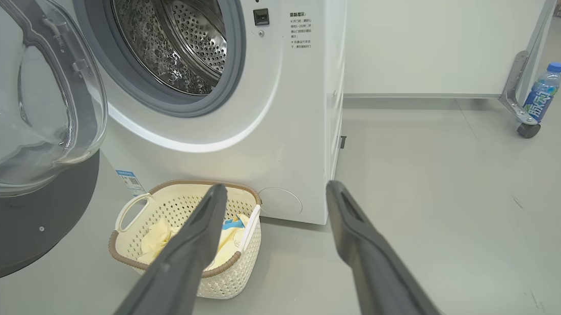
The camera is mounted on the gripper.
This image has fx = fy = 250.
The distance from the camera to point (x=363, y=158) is 808 millimeters.
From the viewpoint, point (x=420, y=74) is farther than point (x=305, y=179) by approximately 416 millimeters.
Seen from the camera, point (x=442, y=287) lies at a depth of 474 millimeters.
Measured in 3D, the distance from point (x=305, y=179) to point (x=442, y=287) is 328 millimeters.
